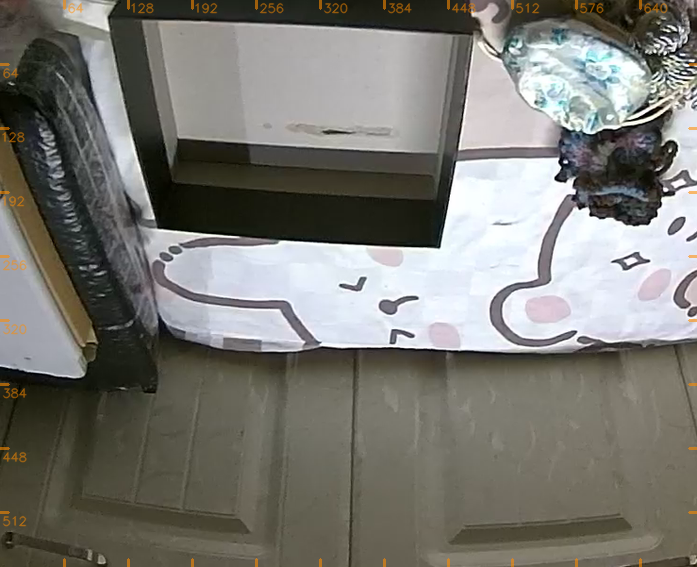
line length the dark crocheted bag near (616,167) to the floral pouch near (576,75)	9.1 centimeters
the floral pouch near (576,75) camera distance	37.9 centimeters
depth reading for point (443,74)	43.7 centimeters
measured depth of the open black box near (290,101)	46.2 centimeters
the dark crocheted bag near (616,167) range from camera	44.4 centimeters
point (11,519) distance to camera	60.3 centimeters
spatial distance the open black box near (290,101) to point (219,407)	34.7 centimeters
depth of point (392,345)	69.4 centimeters
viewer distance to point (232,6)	34.3 centimeters
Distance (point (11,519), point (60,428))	11.1 centimeters
